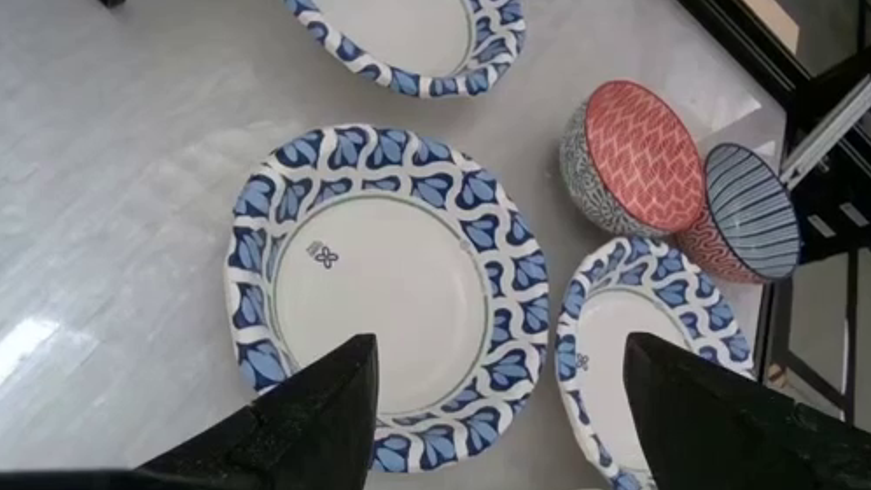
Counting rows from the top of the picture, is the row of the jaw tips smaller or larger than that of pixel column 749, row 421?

Smaller

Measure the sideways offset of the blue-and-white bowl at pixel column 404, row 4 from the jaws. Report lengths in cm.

Left 4.5 cm

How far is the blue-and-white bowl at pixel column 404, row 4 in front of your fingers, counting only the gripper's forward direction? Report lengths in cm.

35.2 cm

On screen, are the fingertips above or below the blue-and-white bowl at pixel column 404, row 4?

Below

